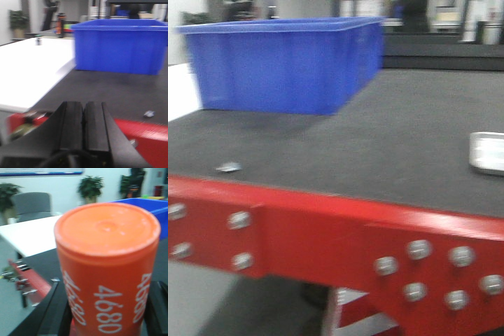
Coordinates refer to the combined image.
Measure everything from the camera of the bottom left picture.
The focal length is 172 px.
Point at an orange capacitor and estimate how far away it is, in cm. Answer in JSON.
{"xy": [107, 269], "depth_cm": 6.7}
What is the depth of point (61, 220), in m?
0.086
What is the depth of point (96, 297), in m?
0.074
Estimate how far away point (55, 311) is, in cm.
8.5
